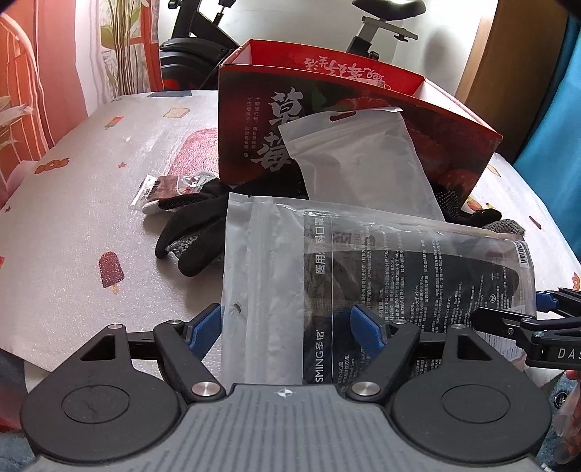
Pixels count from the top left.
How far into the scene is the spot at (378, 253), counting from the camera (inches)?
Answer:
It's roughly 6.5 inches from the lens.
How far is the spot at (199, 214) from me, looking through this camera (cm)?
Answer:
That's 20.2 centimeters.
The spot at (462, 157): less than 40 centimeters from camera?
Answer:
yes
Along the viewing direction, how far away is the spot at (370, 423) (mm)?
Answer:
47 millimeters, roughly.
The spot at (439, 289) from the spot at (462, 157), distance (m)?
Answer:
Close to 0.172 meters.
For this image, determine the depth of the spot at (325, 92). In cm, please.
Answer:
Maybe 19.6 centimeters.
